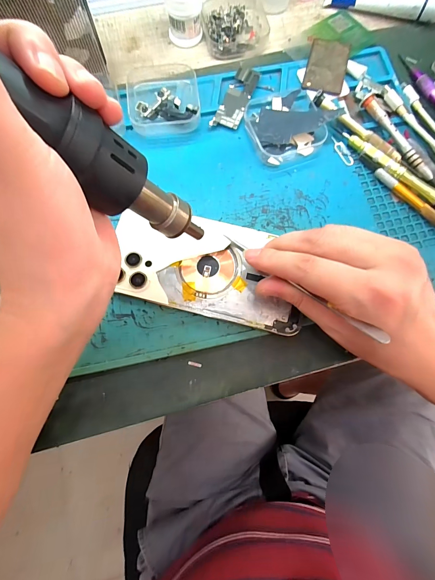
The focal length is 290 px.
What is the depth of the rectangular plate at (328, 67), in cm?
27.4
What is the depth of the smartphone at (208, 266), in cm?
22.6
